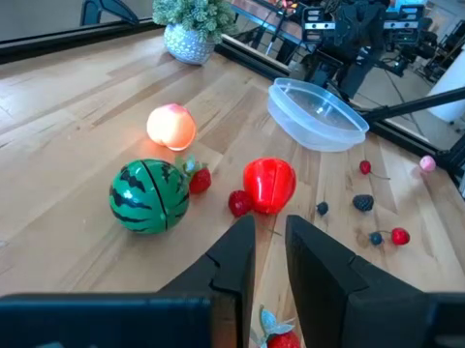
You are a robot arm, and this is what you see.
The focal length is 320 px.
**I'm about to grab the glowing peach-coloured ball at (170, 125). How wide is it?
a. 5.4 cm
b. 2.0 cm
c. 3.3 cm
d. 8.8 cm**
a

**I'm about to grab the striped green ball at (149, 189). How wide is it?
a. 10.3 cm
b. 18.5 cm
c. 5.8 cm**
c

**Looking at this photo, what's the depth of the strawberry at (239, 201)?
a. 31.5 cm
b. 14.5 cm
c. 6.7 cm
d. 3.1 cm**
a

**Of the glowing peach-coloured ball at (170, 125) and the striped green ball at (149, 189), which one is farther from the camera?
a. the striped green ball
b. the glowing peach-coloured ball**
b

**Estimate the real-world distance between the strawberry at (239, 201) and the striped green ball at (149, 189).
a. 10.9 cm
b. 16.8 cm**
a

